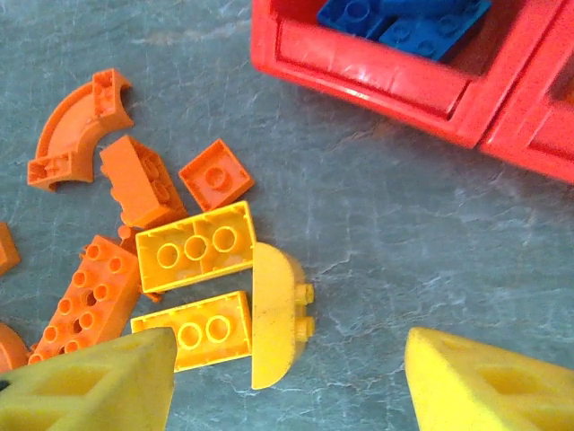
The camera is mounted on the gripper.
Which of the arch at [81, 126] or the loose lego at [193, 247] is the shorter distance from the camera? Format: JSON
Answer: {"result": "loose lego"}
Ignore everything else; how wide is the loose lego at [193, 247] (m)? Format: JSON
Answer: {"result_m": 0.034}
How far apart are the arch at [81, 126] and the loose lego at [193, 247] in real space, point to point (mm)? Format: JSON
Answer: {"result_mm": 118}
